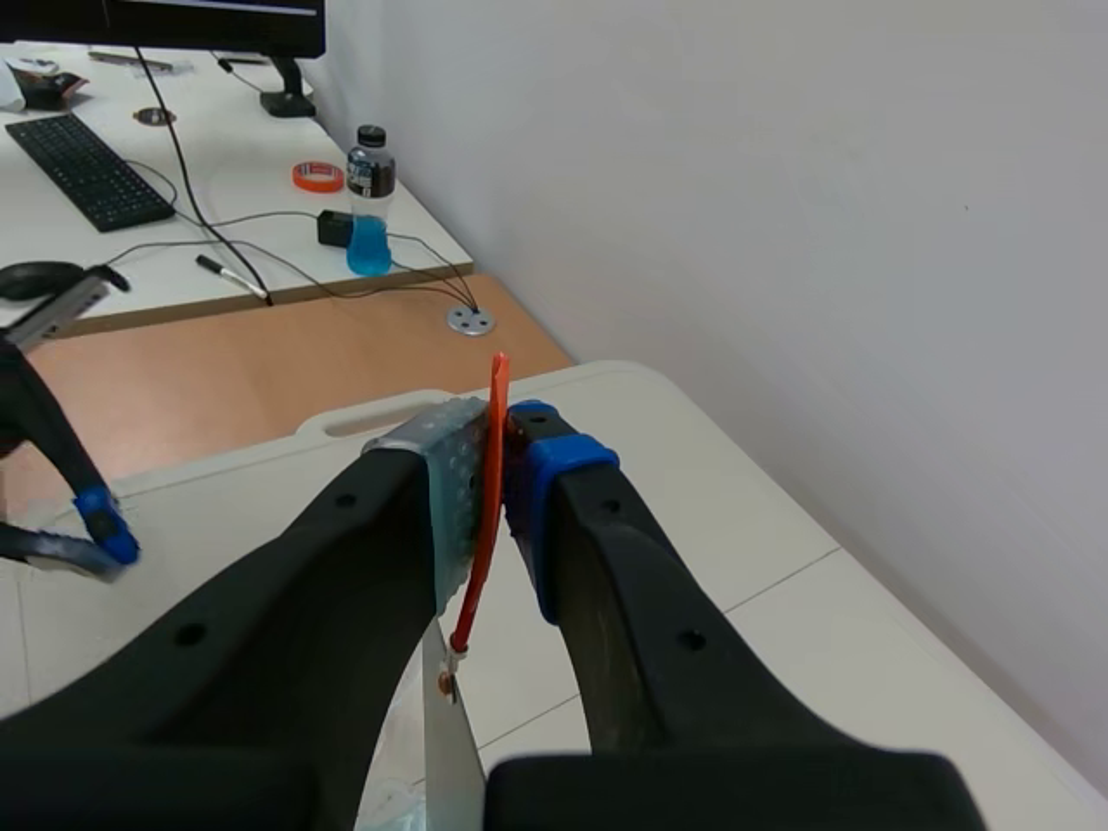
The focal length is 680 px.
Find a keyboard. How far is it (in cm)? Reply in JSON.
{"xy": [116, 199], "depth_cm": 105.7}
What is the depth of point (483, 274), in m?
1.183
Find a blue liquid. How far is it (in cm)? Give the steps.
Pixel: (367, 255)
Edge pixels: (369, 217), (369, 276)
Span in pixels = 276 - 217 = 59 px
Actual span ≈ 9.1 cm
Depth = focal length * actual span / span in pixels = 680 * 9.1 / 59 = 104.9 cm
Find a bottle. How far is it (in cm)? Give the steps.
Pixel: (371, 165)
Edge pixels: (371, 125), (371, 276)
Span in pixels = 276 - 125 = 151 px
Actual span ≈ 22.8 cm
Depth = focal length * actual span / span in pixels = 680 * 22.8 / 151 = 102.7 cm
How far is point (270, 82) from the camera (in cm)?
157.7
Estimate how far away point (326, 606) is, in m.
0.077
